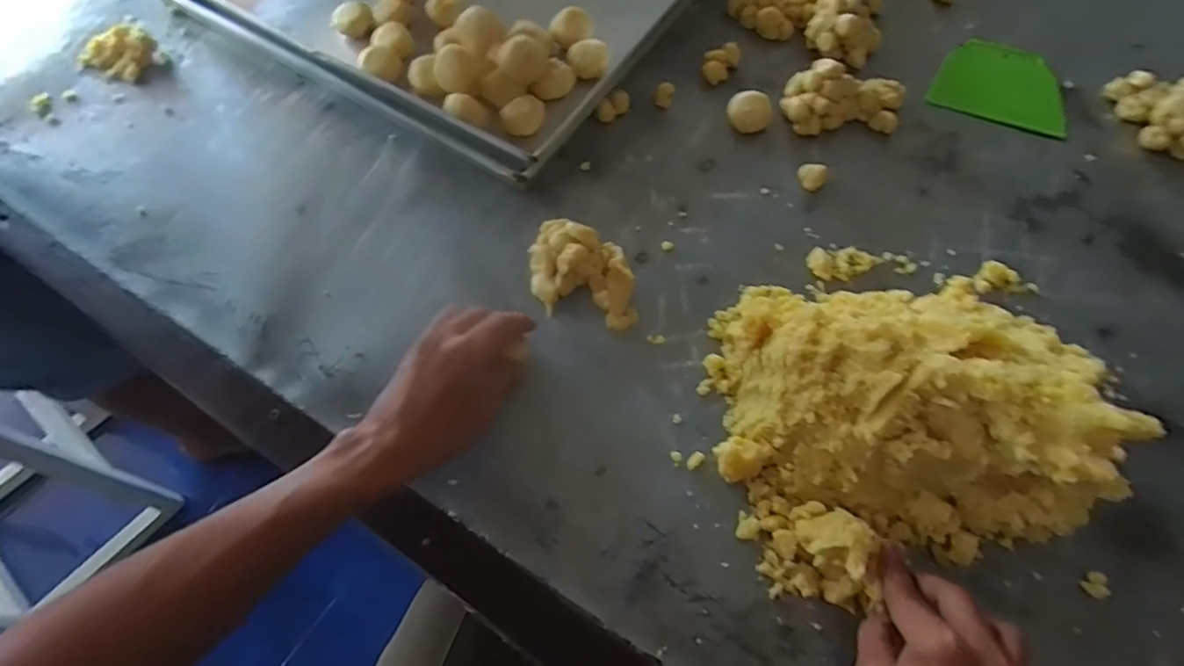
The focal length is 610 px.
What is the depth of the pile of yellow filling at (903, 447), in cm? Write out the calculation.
Endpoints: (723, 424), (1163, 427)
Physical span ≈ 28.8 cm
Span in the image = sqrt((1163 - 723)^2 + (427 - 424)^2) = 440 px
Depth = focal length * physical span / span in the image = 610 * 28.8 / 440 = 39.9 cm
